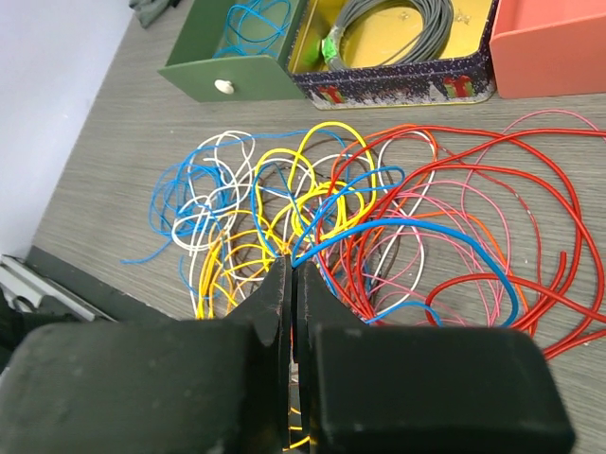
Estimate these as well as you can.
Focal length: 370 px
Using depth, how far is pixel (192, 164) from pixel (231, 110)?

8.0 centimetres or so.

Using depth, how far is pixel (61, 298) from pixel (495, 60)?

56.8 centimetres or so.

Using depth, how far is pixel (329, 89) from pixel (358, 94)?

2.6 centimetres or so.

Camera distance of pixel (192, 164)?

The camera is 45.1 centimetres from pixel (192, 164).

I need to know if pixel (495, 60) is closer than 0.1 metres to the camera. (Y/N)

N

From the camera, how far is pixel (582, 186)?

Approximately 23.4 centimetres.

